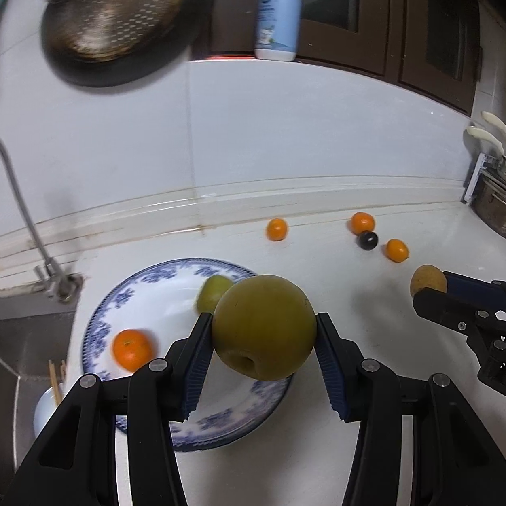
gripper aperture needed for the large green-yellow pear?
Answer: 2 inches.
Now determine: the large green-yellow pear or the orange, which is farther from the camera?
Answer: The orange.
Compare the depth of the blue-patterned plate and the small green fruit. Which is farther?
Answer: The blue-patterned plate.
Give me the direct distance from the orange at (x=132, y=348) to the small green fruit at (x=211, y=291).
Answer: 4 inches.
